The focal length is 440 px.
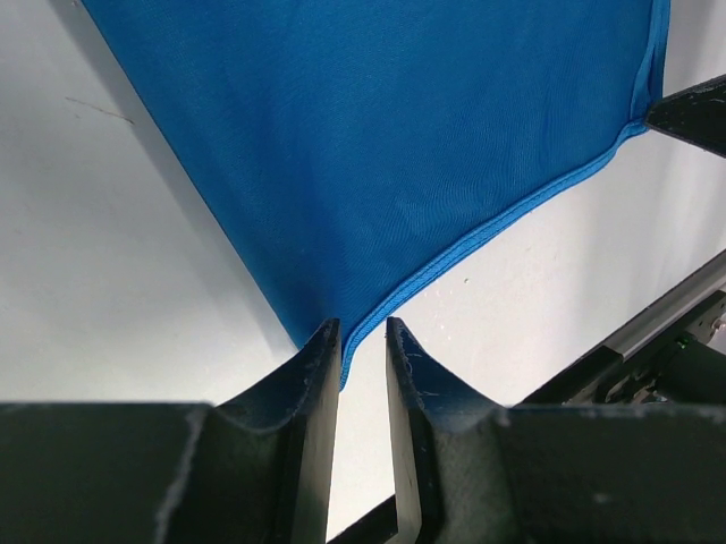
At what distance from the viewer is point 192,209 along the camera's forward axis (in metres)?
0.140

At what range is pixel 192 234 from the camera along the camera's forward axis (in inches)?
5.63

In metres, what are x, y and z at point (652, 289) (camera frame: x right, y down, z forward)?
(0.238, 0.012, 0.366)

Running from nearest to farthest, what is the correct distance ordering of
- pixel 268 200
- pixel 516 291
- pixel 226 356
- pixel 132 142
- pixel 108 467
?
pixel 108 467 → pixel 132 142 → pixel 268 200 → pixel 226 356 → pixel 516 291

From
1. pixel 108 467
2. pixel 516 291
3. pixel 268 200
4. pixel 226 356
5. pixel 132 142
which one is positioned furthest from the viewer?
pixel 516 291

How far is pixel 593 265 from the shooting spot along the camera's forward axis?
0.294m

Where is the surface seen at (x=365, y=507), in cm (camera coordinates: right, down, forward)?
(-0.1, 14.2, 26.9)

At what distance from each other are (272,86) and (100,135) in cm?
5.0

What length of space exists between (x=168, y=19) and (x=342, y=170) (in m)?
0.068

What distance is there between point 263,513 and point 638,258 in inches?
13.57

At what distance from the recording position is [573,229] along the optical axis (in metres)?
0.261

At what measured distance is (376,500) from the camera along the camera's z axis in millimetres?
272

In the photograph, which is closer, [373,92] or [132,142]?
[132,142]

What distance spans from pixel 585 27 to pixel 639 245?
7.05 inches

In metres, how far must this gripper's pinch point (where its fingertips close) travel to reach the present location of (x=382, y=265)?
0.044

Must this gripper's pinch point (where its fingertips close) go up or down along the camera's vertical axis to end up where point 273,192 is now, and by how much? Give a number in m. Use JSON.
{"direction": "up", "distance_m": 0.045}

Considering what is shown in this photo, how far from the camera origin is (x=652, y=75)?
23.0 cm

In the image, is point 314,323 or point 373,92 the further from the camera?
point 314,323

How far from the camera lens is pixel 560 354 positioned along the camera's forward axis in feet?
1.060

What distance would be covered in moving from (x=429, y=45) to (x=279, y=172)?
0.233 feet

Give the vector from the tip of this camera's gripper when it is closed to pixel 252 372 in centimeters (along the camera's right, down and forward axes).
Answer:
(-4.5, 2.2, 3.0)

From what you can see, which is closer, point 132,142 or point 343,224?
point 132,142

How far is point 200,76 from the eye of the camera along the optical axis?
0.396 ft

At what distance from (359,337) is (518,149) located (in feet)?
0.373

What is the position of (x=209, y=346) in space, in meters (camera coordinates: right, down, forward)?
(-0.058, 0.026, 0.164)

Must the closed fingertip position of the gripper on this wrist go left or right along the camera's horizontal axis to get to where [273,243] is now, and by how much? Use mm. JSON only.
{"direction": "left", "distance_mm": 30}

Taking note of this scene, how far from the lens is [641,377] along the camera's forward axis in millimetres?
408
